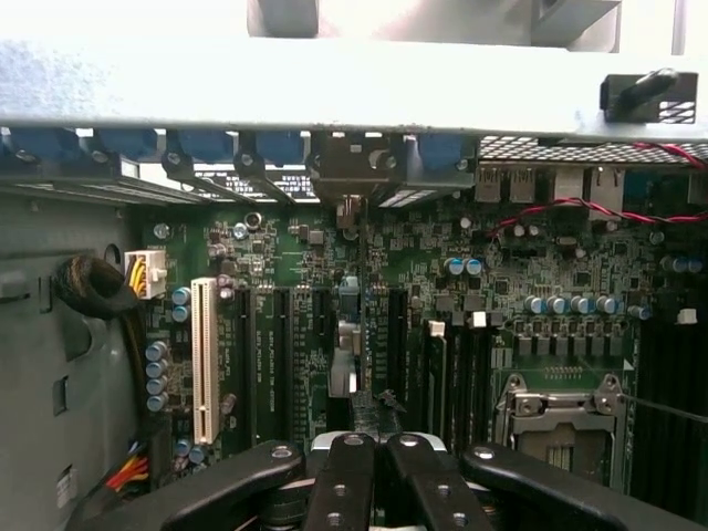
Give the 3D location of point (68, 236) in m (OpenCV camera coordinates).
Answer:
(-0.118, -0.014, 0.178)

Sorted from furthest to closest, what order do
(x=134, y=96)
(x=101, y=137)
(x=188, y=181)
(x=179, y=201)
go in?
(x=179, y=201) → (x=188, y=181) → (x=101, y=137) → (x=134, y=96)

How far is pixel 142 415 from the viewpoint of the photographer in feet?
0.782

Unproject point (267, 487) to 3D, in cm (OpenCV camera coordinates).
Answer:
(-1.8, 4.6, 9.1)

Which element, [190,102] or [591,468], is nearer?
[190,102]

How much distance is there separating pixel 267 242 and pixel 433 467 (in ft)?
0.533

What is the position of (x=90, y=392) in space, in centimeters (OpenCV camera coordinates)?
(-11.9, 5.5, 19.5)

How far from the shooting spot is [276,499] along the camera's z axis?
93mm

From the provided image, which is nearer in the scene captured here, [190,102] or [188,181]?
[190,102]

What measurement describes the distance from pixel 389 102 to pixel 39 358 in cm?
16.2

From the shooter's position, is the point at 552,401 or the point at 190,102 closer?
the point at 190,102

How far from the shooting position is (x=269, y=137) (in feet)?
0.359

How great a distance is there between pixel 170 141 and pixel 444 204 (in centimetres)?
15.2

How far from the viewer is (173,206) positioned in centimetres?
22.8

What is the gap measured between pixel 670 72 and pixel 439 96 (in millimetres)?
40

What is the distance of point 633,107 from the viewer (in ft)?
0.277

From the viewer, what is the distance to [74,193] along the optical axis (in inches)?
6.27

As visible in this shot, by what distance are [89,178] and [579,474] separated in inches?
10.98

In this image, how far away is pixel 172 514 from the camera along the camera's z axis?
0.077 m

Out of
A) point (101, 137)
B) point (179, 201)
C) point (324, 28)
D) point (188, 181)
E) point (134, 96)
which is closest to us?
point (134, 96)

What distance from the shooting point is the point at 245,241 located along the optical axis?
0.762 feet

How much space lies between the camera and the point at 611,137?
0.087 metres
